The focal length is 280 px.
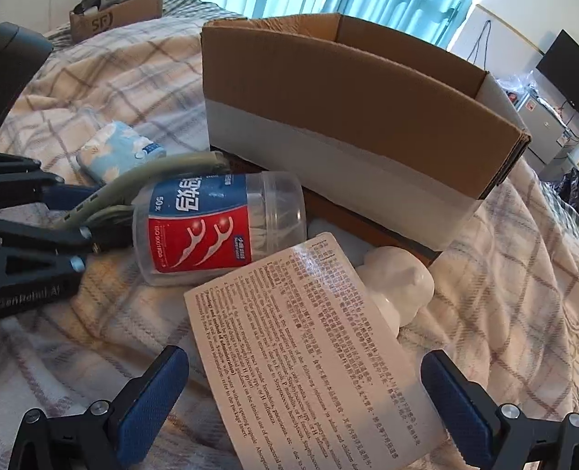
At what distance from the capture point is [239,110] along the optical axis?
0.509 ft

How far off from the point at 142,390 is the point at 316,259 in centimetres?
8.5

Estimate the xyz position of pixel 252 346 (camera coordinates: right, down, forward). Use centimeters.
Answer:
(-1.4, 4.1, 9.8)

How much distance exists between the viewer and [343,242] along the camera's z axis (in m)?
0.184

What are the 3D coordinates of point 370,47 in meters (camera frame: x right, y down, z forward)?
(0.087, -0.219, 0.259)

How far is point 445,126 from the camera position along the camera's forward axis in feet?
0.325

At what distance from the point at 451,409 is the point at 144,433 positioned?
9.7 centimetres

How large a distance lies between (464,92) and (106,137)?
13.67 inches

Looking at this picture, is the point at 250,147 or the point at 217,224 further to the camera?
the point at 250,147

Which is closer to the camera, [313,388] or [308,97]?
[313,388]

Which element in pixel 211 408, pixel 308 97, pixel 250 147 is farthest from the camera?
pixel 250 147

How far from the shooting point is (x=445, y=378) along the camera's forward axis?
0.073 metres

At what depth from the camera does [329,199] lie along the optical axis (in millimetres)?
163

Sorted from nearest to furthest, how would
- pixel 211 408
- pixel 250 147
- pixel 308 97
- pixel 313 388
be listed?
pixel 313 388, pixel 211 408, pixel 308 97, pixel 250 147

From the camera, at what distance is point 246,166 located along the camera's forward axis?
0.615 feet

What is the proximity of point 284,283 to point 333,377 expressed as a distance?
43mm

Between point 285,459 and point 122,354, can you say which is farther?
point 122,354

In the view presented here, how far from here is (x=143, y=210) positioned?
12.5 centimetres

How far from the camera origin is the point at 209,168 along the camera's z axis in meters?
0.156

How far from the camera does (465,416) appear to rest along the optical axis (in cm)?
5.7

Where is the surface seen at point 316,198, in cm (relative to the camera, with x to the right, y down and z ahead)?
(1.6, -2.2, 16.9)

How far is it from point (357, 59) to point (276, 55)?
4.2cm

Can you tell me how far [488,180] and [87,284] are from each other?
0.222 meters
